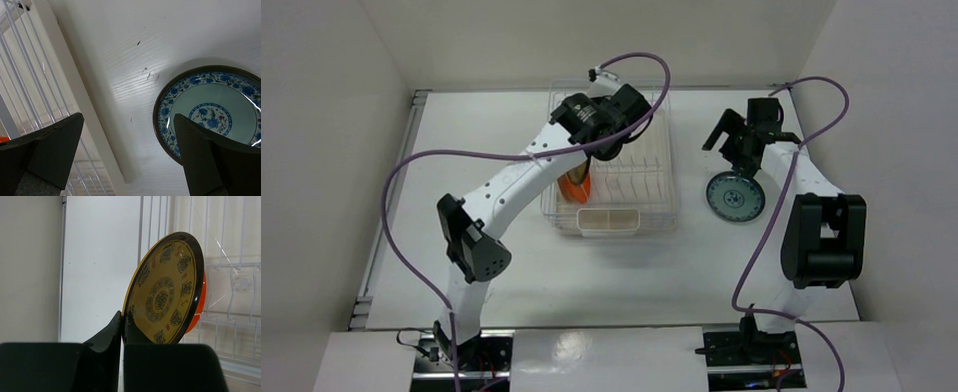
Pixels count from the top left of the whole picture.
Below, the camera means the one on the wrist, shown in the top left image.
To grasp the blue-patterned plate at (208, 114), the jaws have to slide right.
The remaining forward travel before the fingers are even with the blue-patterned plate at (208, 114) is 38 mm.
